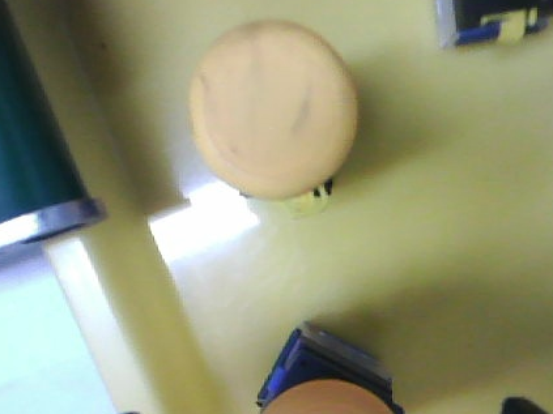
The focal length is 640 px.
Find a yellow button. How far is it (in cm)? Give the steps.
Pixel: (273, 93)
Edges: (273, 21), (273, 199)
Apparent size = 199 - 21 = 178 px
Physical size ≈ 3.9 cm
Depth = focal length · physical size / apparent size = 640 · 3.9 / 178 = 14.0 cm
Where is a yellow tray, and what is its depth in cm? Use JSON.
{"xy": [526, 234], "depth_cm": 22.3}
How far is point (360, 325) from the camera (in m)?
0.23
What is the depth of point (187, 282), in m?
0.23
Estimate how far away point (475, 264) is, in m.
0.23
